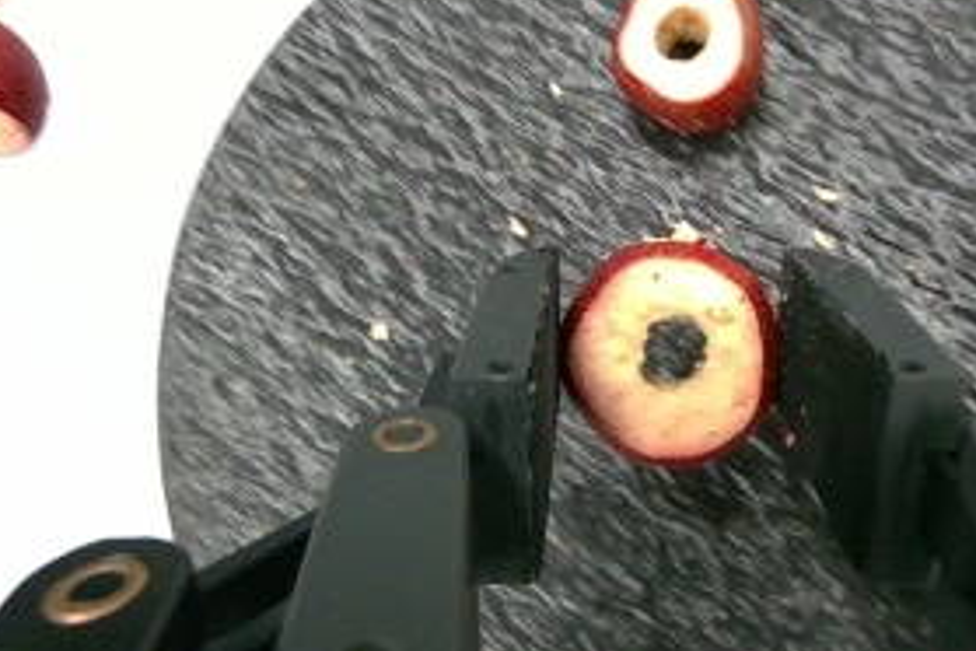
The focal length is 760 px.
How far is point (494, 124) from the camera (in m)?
0.167
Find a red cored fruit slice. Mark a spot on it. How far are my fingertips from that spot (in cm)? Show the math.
Where the fingertips would meet: at (664, 299), depth ≈ 11.2 cm
Red cored fruit slice: at (694, 379), depth ≈ 8.6 cm
Ahead = object depth − fingertip depth = 8.6 − 11.2 = -2.6 cm
Right of the fingertips ≈ 0.1 cm
Down from the fingertips ≈ 0.8 cm
Total distance = √(ahead² + right² + down²) = √((-2.6)² + 0.1² + 0.8²) = 2.7 cm
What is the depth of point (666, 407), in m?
0.086
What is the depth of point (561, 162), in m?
0.163
